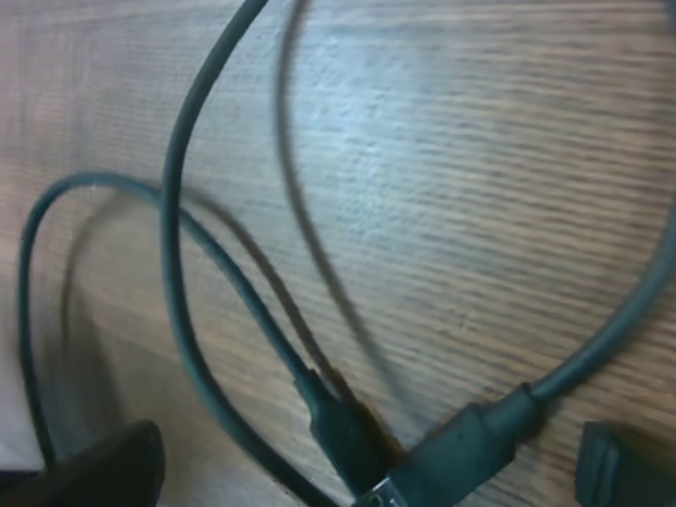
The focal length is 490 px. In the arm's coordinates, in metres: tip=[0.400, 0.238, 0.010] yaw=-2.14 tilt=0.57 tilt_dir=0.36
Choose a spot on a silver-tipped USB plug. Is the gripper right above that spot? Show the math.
Silver-tipped USB plug: pixel (438, 468)
Going straight down, the gripper lands at: (424, 405)
Offset right in the picture ≈ 0.007 m
Offset up in the picture ≈ -0.011 m
Picture right, in the arm's axes = (cos(yaw), sin(yaw)) = (cos(-2.14), sin(-2.14)) = (-0.539, -0.842)
Picture up, in the arm's axes = (-sin(yaw), cos(yaw)) = (0.842, -0.539)
Move = offset right * picture right + offset up * picture up = 0.007 * (-0.539, -0.842) + (-0.011) * (0.842, -0.539) = (-0.013, 0.000) m
Target = tip + move = (0.400, 0.238) + (-0.013, 0.000) = (0.387, 0.238) m
Length of the move = sqrt((-0.013)^2 + 0.000^2) = 0.013 m
Lined up (within 0.02 m)? 0.013 < 0.02, so yes
